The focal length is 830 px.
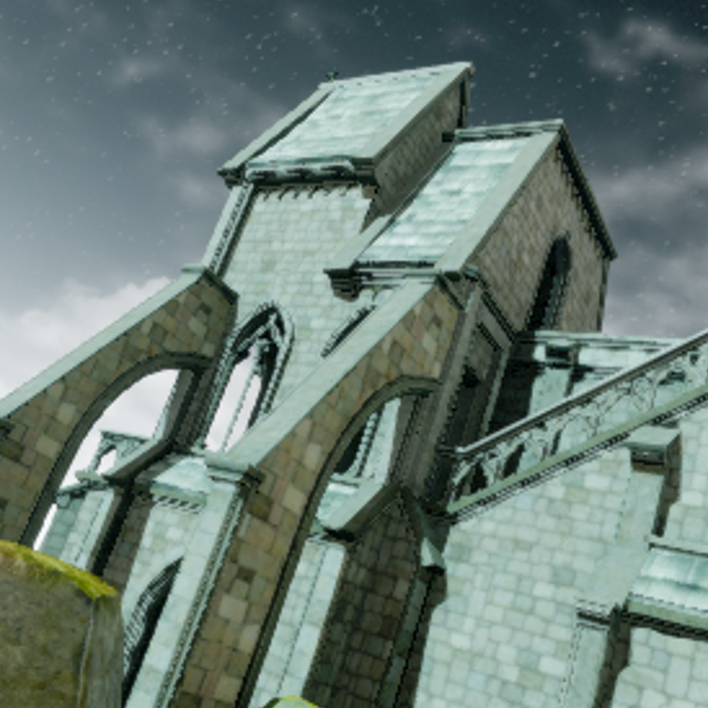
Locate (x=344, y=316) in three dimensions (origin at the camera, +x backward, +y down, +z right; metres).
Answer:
(-20.68, -0.89, -0.24)

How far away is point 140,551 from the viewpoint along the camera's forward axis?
63.3 feet

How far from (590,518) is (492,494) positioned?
80.1 inches

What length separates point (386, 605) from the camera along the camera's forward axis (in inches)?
644

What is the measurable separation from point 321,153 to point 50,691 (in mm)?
19859

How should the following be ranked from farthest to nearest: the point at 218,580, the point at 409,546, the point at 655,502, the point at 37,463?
1. the point at 37,463
2. the point at 409,546
3. the point at 655,502
4. the point at 218,580

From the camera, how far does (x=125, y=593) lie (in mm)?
18919

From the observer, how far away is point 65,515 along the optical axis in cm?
2246

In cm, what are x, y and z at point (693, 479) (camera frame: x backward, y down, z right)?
(-1540, 237, 634)

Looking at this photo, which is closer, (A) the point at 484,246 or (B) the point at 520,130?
(A) the point at 484,246

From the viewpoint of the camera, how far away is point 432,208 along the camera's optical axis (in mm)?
22077

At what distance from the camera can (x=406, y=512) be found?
17.1m

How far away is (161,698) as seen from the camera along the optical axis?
39.6ft

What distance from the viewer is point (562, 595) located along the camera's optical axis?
50.9 feet

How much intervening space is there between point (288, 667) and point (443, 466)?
21.0ft

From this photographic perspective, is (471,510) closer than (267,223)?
Yes

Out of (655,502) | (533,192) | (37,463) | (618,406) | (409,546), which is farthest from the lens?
(533,192)

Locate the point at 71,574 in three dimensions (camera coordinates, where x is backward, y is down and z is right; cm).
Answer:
(-592, 162, -207)

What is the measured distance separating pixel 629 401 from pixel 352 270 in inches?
290

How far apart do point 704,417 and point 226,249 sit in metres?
13.7

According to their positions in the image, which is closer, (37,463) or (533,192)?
(37,463)

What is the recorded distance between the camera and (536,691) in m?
14.9

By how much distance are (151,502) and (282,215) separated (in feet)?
29.2
